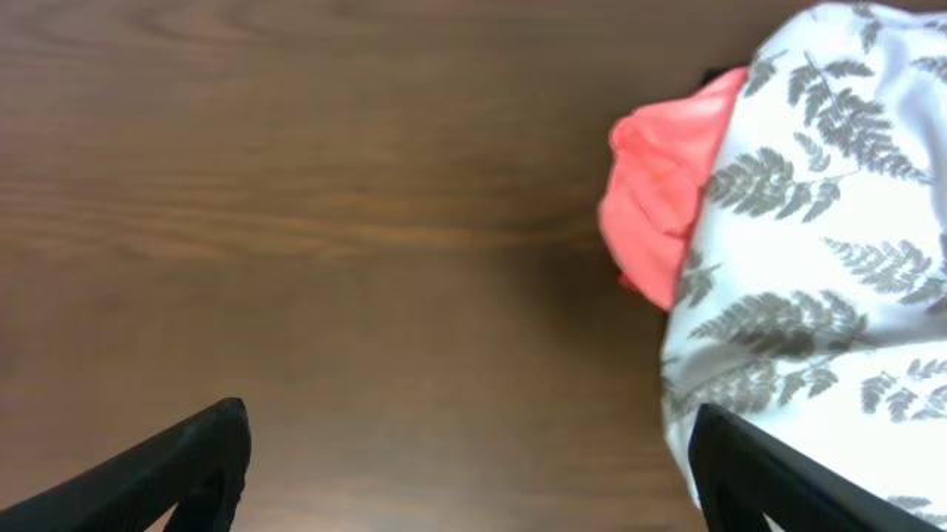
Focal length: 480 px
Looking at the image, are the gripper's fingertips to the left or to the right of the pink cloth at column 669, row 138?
left

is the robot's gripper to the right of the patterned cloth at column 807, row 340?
nope

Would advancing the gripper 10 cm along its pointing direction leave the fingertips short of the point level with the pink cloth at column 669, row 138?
yep

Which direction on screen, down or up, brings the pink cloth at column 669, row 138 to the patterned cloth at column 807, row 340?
down

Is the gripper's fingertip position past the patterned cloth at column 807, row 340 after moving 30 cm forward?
yep

